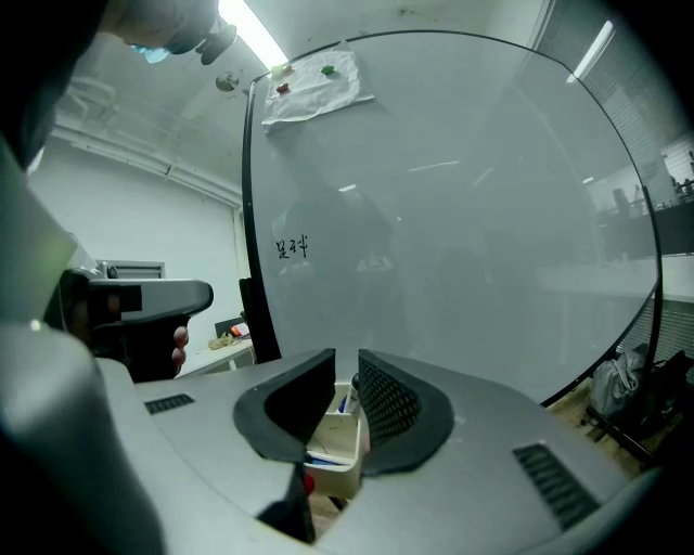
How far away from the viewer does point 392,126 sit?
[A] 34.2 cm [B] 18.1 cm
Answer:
[B] 18.1 cm
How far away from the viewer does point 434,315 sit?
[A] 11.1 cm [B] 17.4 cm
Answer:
[B] 17.4 cm
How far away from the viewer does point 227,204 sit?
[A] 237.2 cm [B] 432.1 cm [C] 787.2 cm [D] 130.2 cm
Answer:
[A] 237.2 cm
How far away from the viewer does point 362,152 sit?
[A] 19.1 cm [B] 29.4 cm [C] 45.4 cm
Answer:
[A] 19.1 cm
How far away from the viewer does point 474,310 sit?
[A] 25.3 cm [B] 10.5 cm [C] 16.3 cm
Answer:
[C] 16.3 cm
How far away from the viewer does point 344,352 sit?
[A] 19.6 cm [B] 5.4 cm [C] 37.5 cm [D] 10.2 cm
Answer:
[A] 19.6 cm
